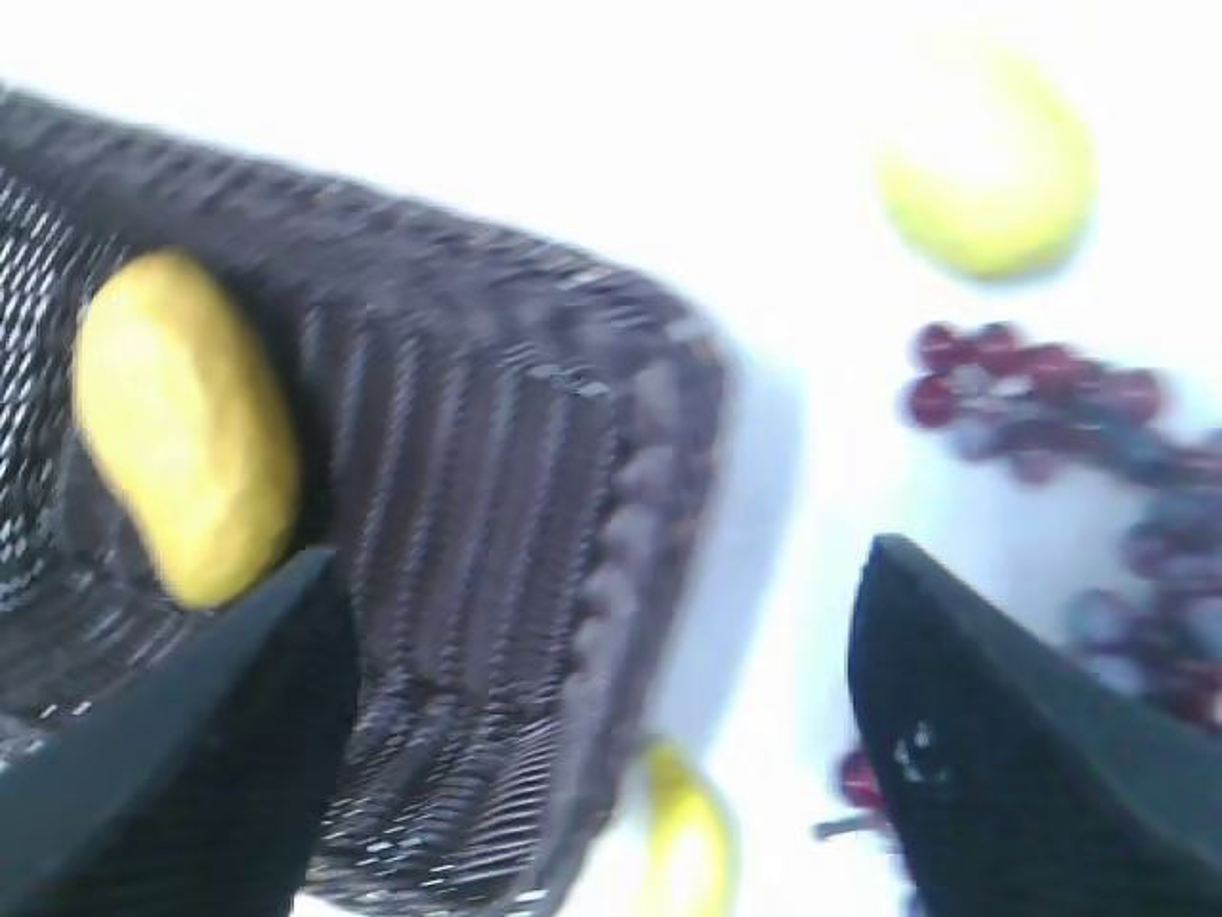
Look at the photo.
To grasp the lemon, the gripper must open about 2.8 inches.
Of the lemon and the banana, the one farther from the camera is the banana.
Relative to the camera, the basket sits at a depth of 13.5 inches.
